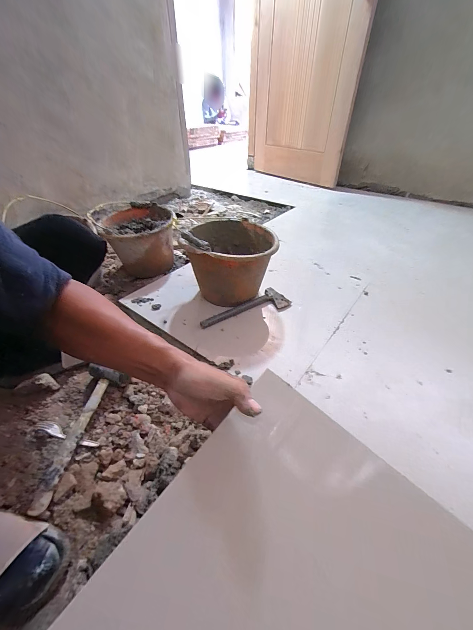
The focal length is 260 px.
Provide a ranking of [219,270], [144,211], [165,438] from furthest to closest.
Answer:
[144,211], [219,270], [165,438]

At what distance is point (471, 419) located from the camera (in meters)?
0.52

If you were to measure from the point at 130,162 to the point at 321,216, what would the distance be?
1.10 metres

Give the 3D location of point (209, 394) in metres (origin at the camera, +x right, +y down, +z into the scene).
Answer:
(-0.028, 0.080, 0.259)

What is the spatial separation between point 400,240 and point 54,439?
4.484ft

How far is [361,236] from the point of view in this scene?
1193mm

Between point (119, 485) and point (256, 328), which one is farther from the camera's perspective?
point (256, 328)

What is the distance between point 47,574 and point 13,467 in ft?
0.70

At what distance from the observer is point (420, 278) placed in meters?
0.91

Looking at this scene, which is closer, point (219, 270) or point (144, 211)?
point (219, 270)

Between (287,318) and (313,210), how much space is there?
3.199 feet

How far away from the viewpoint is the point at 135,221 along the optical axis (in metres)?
1.00

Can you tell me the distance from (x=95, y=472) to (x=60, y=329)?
1.103 feet

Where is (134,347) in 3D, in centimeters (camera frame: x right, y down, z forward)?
(-12.0, 3.8, 30.4)

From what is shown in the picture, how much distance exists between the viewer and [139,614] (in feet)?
1.32

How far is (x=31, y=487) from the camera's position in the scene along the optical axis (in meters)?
0.47

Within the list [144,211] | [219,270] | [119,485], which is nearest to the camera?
[119,485]

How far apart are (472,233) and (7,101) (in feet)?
6.59

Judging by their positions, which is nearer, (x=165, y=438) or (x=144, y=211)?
(x=165, y=438)

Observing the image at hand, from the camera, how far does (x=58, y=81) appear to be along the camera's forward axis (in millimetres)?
1036

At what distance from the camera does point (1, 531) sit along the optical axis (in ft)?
1.24

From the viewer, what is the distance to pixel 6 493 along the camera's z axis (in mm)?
459

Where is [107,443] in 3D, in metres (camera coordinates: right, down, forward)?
(-0.261, 0.260, 0.520)
